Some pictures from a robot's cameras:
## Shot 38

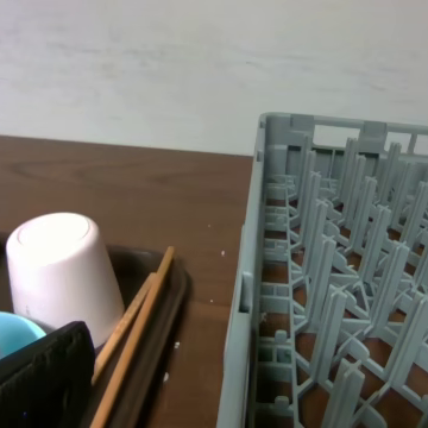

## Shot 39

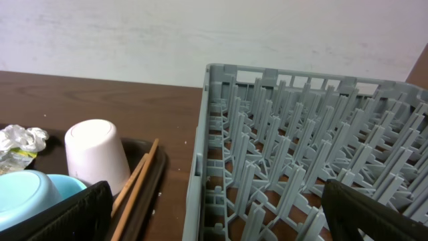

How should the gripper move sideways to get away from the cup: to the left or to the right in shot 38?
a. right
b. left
a.
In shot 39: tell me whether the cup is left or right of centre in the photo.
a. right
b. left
b.
